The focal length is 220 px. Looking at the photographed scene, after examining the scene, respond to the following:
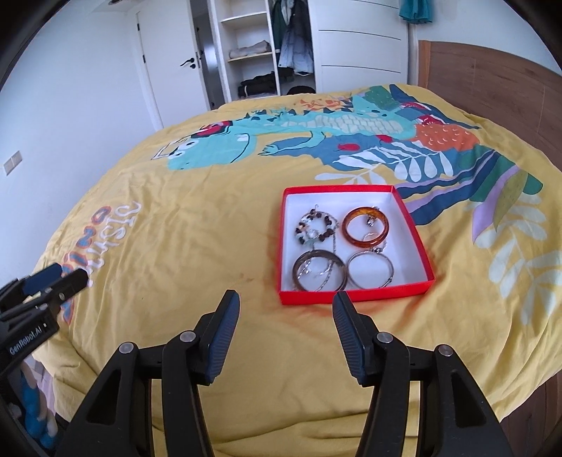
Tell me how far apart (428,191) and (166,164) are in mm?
772

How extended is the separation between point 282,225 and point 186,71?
201.6 cm

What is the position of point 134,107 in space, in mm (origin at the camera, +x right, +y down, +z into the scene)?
(-1618, -1413, 1559)

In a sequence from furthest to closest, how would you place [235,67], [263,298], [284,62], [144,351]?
[235,67] → [284,62] → [263,298] → [144,351]

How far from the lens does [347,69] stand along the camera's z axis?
116.3cm

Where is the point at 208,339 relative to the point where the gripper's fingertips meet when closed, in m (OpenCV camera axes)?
(-0.031, 0.001, -0.056)

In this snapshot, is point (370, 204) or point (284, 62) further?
point (284, 62)

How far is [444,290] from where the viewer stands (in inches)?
9.39

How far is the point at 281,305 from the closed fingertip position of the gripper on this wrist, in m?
0.147

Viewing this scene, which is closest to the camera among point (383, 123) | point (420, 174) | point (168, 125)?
point (420, 174)

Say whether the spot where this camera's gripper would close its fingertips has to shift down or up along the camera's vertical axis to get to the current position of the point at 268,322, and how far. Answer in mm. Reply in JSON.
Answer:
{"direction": "down", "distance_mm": 64}

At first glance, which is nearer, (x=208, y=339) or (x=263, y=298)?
(x=208, y=339)

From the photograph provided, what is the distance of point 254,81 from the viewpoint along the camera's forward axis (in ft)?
4.597

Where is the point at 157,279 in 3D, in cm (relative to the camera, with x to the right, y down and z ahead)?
(-21.7, 6.6, 31.6)

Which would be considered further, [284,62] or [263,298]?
[284,62]

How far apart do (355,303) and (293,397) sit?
13.6cm

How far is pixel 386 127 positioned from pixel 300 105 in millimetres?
471

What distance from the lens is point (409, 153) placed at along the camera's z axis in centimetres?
49.6

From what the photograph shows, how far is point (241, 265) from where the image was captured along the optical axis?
31.9 cm

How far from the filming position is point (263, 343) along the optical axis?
235 millimetres

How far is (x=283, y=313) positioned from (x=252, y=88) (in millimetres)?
1771

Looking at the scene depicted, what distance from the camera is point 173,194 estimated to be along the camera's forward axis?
491 mm

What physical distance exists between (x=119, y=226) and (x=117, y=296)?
232 mm

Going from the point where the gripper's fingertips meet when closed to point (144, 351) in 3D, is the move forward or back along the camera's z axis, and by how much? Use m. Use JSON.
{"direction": "back", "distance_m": 0.065}

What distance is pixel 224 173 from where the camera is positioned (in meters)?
0.514

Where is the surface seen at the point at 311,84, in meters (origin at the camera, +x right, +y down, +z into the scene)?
(0.238, -1.458, 1.644)

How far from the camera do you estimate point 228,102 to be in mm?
1365
